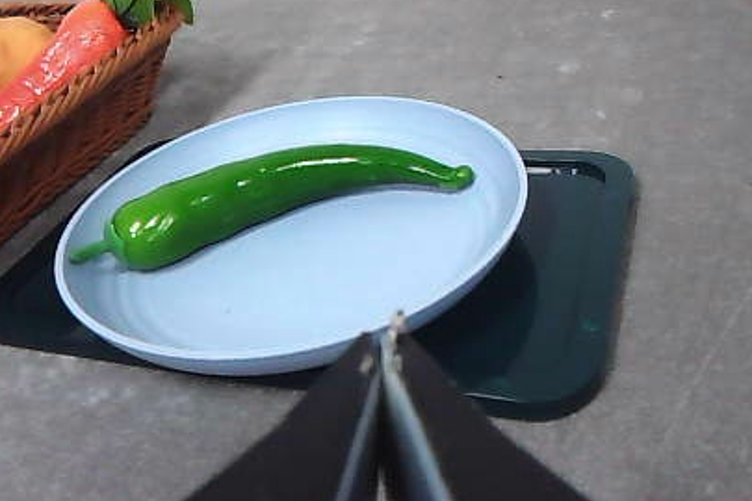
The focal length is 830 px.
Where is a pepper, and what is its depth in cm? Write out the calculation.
Pixel: (195, 212)
Edge pixels: (100, 239), (422, 155)
Size in pixels = √((422 − 100)² + (239 − 155)²) = 333 px
Actual size ≈ 14.8 cm
Distance = focal length × actual size ÷ size in pixels = 830 × 14.8 ÷ 333 = 36.9 cm
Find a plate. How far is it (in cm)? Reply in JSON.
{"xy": [270, 301], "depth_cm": 34.2}
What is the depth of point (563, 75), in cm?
49.3
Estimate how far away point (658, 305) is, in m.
0.314
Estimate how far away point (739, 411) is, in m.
0.268
